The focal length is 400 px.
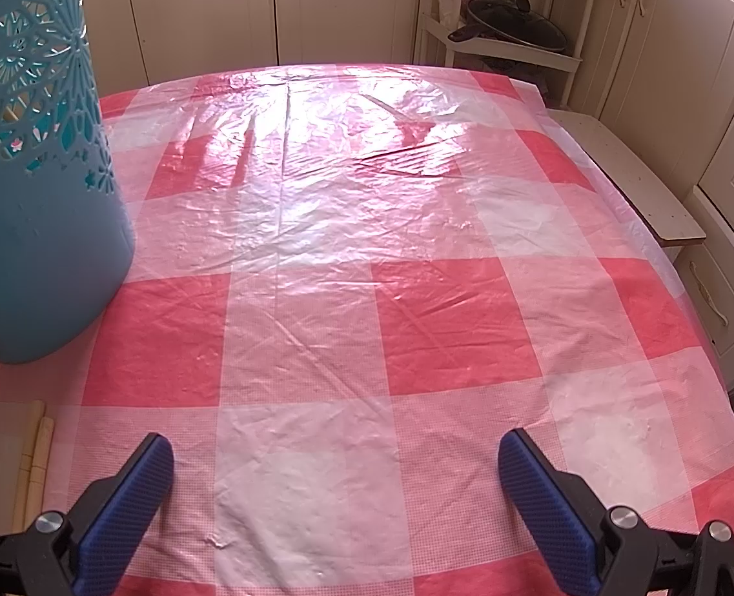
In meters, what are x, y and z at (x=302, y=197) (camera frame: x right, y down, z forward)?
(-0.029, -0.047, 0.179)

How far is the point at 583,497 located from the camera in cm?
7.2

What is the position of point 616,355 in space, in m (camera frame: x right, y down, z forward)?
(0.100, 0.021, 0.134)

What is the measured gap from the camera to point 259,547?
90 millimetres

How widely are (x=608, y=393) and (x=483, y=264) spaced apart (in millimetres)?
72

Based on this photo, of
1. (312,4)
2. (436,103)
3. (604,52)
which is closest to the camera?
(436,103)

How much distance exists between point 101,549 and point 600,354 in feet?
0.549

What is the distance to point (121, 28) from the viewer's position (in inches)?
27.60

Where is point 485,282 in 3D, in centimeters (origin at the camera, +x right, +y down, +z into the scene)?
(4.7, -0.6, 15.3)

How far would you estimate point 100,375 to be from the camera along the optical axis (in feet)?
0.386

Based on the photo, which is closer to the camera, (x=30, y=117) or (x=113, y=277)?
(x=30, y=117)

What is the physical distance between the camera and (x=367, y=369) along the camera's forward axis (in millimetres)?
127

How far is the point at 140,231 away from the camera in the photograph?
163 millimetres

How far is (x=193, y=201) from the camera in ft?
0.575

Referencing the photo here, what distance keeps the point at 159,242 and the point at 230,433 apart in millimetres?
96

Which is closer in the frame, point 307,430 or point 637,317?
point 307,430

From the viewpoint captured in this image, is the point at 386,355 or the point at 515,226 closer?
the point at 386,355

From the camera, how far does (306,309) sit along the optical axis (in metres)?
0.141

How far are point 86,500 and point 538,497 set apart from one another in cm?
10.6

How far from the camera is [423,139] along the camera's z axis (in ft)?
0.707

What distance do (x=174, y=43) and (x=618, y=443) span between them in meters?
1.141

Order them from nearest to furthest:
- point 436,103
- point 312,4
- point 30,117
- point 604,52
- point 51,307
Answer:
point 30,117 → point 51,307 → point 436,103 → point 604,52 → point 312,4

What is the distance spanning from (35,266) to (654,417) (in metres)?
0.227
